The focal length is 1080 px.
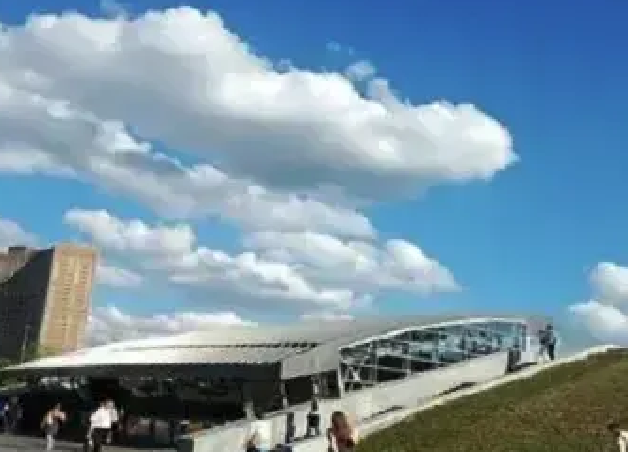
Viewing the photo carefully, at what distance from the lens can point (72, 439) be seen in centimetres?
3213

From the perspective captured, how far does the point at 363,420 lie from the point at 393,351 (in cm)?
997

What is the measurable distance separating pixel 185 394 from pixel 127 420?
7065mm

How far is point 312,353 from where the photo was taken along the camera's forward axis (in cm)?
3390

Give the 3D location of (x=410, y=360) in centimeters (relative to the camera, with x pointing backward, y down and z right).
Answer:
(-3830, 484, 345)

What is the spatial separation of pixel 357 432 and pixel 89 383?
65.6 ft

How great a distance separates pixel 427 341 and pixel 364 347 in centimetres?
326

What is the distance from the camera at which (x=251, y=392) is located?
3534 centimetres

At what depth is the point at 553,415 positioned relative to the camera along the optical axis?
24.9 m

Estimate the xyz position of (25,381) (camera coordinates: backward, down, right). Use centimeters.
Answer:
(-4874, 686, -1255)

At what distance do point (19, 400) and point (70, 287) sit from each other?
137ft

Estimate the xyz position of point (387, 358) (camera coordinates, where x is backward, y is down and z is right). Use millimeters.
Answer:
(-37680, 4685, 2596)

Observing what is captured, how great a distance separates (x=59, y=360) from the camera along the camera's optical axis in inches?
1664

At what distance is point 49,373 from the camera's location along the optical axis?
41.8 meters

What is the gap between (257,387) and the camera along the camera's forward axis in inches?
1396

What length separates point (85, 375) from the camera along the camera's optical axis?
40.0 m

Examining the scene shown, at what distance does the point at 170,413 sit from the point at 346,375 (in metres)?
7.65

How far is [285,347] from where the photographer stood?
35004mm
